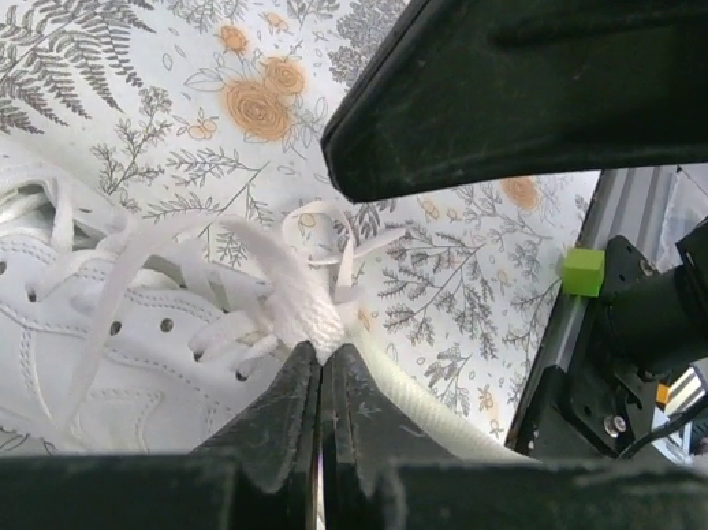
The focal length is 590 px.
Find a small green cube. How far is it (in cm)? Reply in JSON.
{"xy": [582, 276], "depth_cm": 42.6}
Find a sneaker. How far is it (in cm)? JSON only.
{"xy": [30, 306], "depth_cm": 16.5}
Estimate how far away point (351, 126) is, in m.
0.10
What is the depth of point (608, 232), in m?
0.50
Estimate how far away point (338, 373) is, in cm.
11.5
